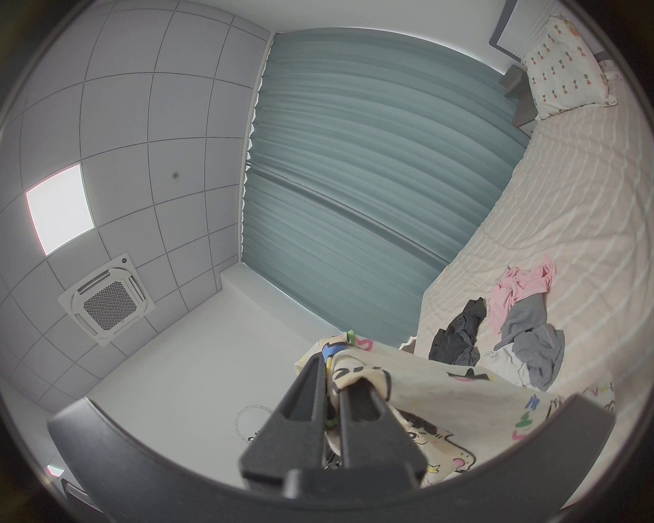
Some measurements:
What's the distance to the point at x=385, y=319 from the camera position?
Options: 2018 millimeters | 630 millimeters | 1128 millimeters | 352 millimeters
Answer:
2018 millimeters
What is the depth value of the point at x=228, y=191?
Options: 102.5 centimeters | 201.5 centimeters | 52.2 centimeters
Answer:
201.5 centimeters
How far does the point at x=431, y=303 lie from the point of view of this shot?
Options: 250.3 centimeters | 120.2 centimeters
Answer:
120.2 centimeters
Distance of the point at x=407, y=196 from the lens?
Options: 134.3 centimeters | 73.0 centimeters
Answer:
134.3 centimeters
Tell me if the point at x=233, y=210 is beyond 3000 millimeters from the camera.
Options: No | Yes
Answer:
No
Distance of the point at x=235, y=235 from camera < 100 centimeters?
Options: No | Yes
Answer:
No
